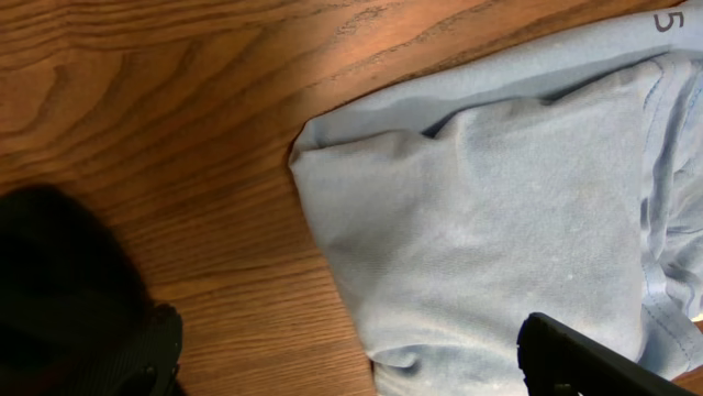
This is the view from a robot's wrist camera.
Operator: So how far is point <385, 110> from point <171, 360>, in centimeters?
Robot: 14.3cm
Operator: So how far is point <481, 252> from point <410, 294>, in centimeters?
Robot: 4.3cm
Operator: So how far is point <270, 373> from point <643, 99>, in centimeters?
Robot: 27.1cm
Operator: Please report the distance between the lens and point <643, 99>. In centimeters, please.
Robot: 17.6cm
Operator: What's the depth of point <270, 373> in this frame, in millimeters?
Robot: 243mm
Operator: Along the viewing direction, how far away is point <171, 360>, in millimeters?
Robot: 91mm
